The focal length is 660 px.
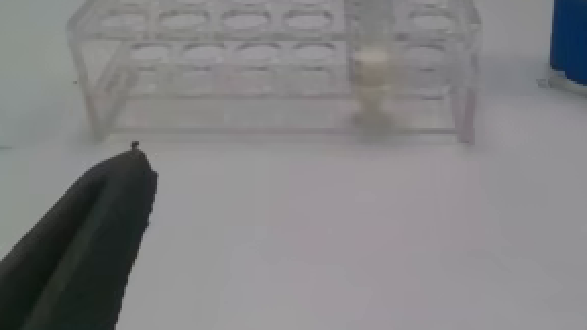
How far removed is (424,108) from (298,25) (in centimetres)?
9.6

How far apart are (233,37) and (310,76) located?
5.3cm

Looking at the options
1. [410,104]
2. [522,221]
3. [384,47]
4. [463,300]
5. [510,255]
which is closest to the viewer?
[463,300]

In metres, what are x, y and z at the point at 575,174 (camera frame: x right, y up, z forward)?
(0.165, -0.005, 0.373)

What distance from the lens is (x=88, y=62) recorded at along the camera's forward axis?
16.69 inches

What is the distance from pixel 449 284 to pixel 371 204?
0.070 m

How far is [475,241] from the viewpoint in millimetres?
334

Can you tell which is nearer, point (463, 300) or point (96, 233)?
point (96, 233)

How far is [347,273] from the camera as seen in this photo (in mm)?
321

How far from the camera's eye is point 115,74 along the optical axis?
0.429 metres

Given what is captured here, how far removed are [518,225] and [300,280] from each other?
121mm

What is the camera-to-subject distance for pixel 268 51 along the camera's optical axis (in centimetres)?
40.5

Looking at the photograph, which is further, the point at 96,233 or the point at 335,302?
the point at 335,302

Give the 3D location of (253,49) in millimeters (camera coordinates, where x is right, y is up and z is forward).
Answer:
(-23, 68, 405)

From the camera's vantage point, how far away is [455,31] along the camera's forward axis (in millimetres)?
387

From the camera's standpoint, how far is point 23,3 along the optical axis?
2.006 feet

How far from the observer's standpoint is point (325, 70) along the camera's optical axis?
0.404 m

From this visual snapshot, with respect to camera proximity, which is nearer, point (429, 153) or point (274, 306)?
point (274, 306)

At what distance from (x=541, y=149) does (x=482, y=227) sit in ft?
0.281

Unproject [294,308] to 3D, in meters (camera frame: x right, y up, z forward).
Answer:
(0.001, -0.067, 0.306)

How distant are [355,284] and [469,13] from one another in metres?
0.182

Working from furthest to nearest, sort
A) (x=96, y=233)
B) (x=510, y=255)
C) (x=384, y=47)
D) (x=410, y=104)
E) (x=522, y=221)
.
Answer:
(x=410, y=104), (x=384, y=47), (x=522, y=221), (x=510, y=255), (x=96, y=233)

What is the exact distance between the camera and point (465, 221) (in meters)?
0.348
